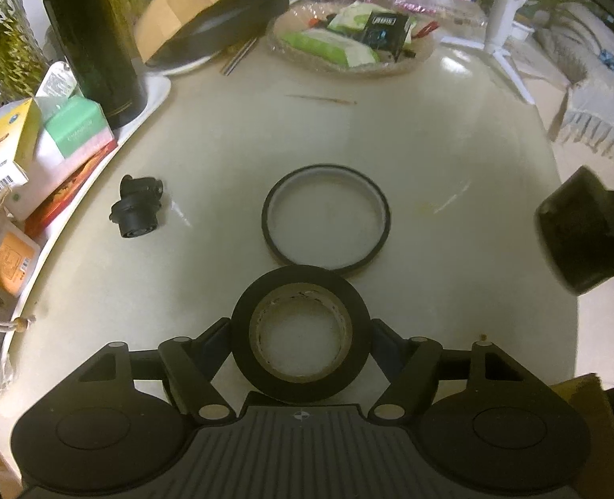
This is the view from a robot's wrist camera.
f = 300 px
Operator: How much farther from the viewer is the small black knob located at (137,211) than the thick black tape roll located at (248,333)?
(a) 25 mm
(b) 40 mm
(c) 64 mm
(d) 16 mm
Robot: b
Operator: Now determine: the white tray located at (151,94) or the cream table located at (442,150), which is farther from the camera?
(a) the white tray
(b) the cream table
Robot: a
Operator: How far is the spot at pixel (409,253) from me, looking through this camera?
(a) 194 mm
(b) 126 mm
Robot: a
